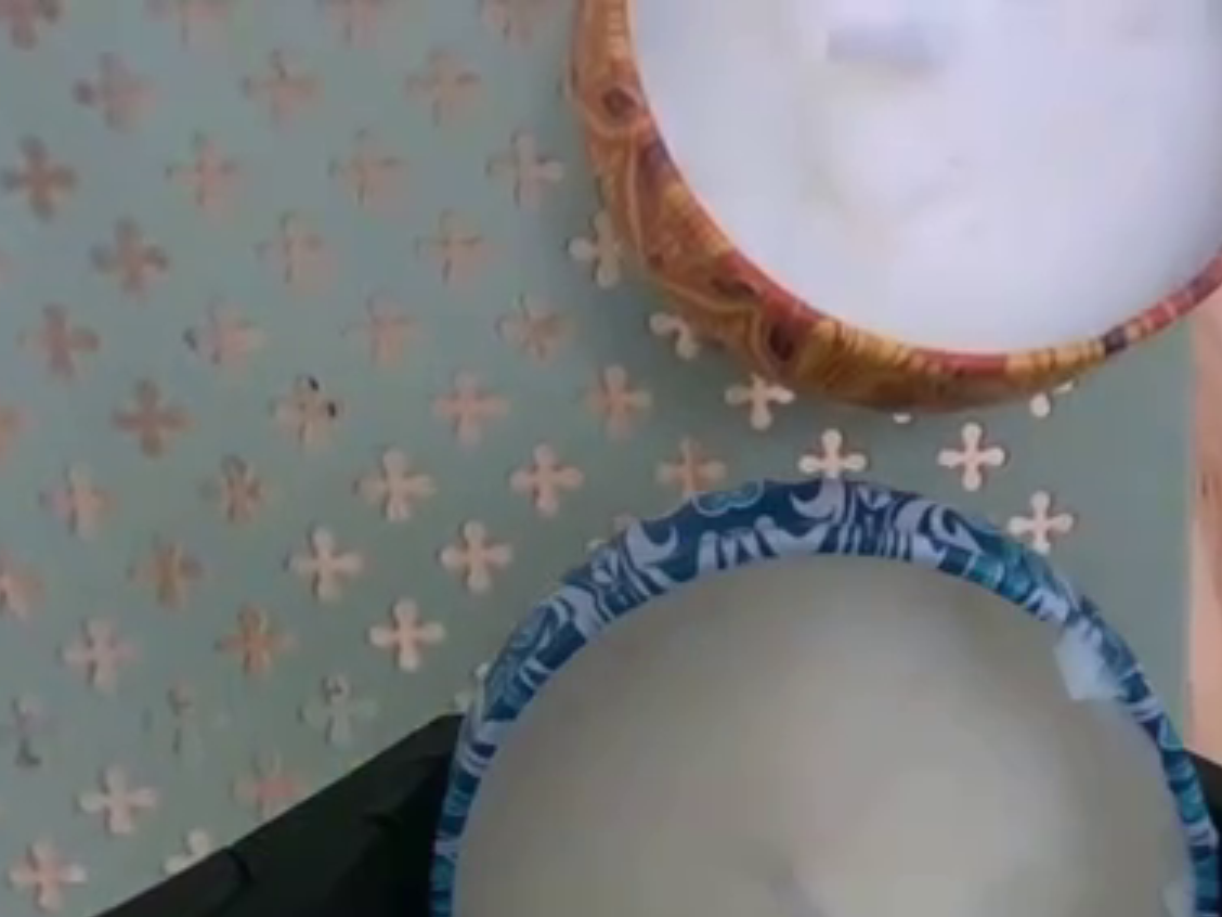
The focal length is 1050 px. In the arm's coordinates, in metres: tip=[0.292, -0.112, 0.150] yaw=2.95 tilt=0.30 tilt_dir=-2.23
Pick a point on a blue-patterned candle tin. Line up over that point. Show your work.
Blue-patterned candle tin: at (843, 518)
Spot straight below the gripper: (793, 766)
Gap right in the image ≈ -0.005 m (as if seen from straight overhead; perspective puts the point's pixel right of the landing spot)
Gap up in the image ≈ 0.027 m
Image right, in the arm's axes = (cos(yaw), sin(yaw)) = (cos(2.95), sin(2.95)) = (-0.982, 0.190)
Image up, in the arm's axes = (-sin(yaw), cos(yaw)) = (-0.190, -0.982)
Move = gap right × image right + gap up × image up = -0.005 × (-0.982, 0.190) + 0.027 × (-0.190, -0.982) = (0.000, -0.027) m
Target = tip + move = (0.292, -0.112) + (0.000, -0.027) = (0.292, -0.139) m
Length of the move = √(0.000² + (-0.027)²) = 0.027 m
Lined up to begin with (within 0.02 m)? 0.027 ≥ 0.02, so no
